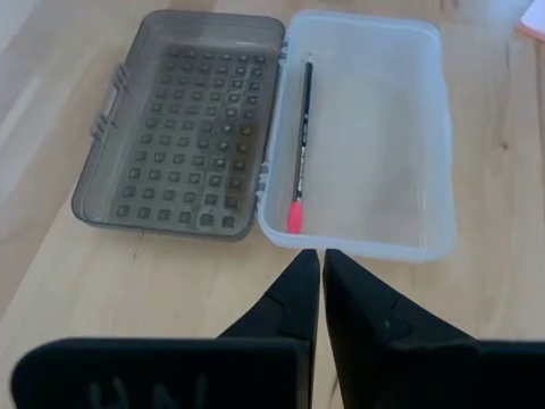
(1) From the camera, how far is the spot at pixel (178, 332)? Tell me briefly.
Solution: The depth of the spot at pixel (178, 332) is 25.6 cm.
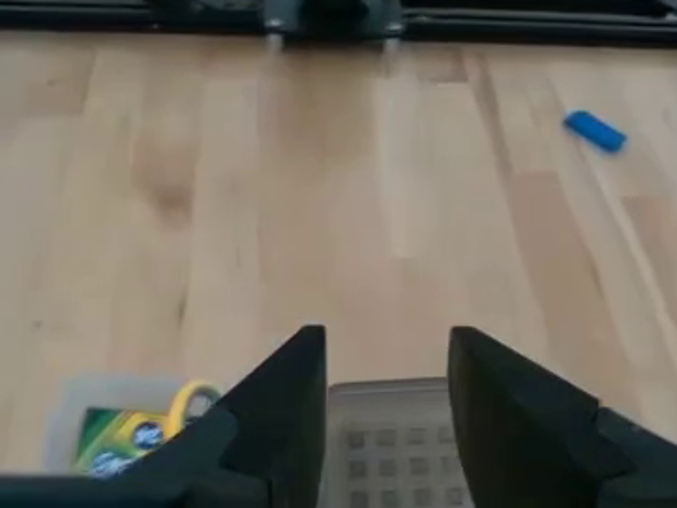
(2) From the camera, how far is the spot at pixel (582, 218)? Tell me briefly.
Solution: The depth of the spot at pixel (582, 218) is 46.8 cm.
